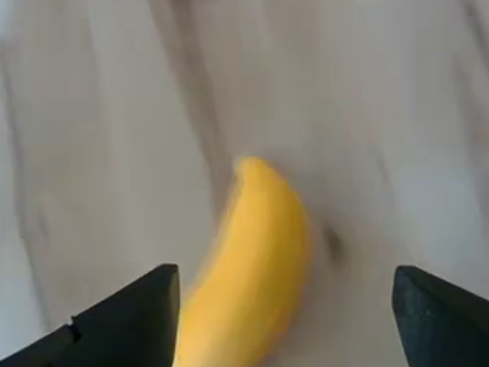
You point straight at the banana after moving 11 millimeters left and 40 millimeters down.
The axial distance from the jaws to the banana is 54 millimeters.
